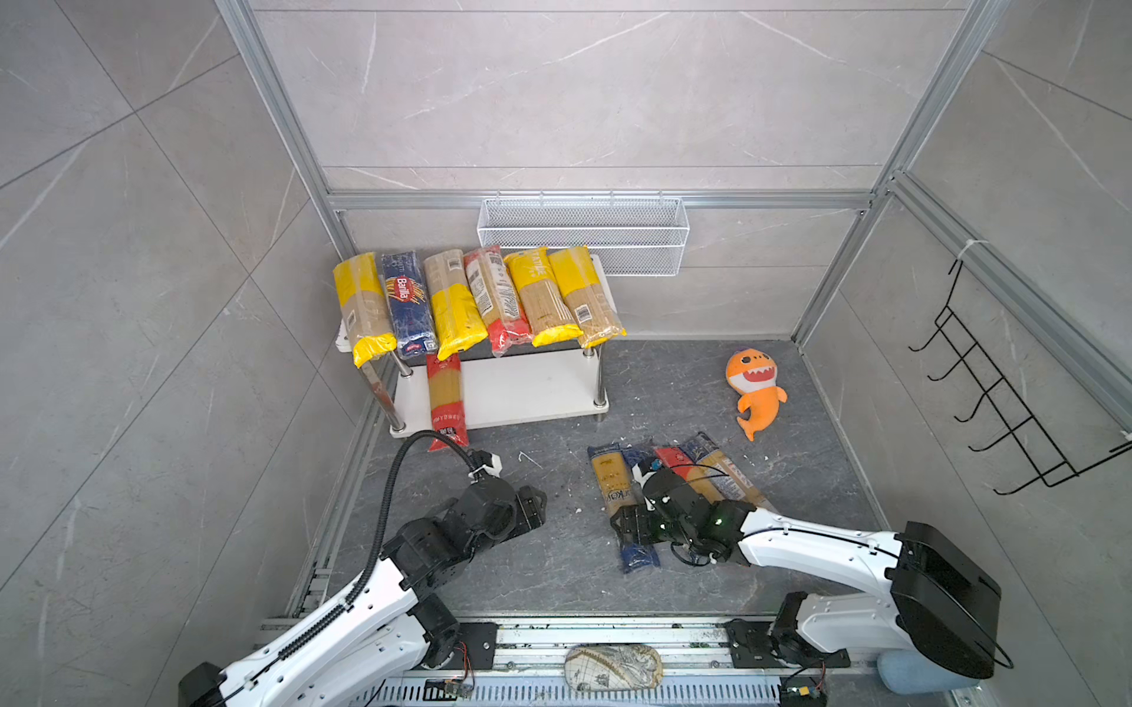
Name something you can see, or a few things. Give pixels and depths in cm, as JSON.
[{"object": "yellow spaghetti bag with barcode", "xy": [594, 315], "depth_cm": 74.0}, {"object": "long yellow spaghetti bag", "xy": [371, 336], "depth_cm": 69.9}, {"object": "blue Barilla spaghetti box", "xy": [414, 326], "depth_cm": 70.9}, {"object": "yellow wholewheat spaghetti bag", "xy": [543, 301], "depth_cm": 76.2}, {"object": "tan yellow pasta bag", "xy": [458, 322], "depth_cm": 72.9}]
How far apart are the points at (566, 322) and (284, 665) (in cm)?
55.8
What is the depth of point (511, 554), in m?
0.852
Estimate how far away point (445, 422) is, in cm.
93.6
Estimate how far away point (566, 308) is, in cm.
75.1
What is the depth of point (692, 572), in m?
0.830
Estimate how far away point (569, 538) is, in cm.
87.2
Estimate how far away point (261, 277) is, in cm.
75.2
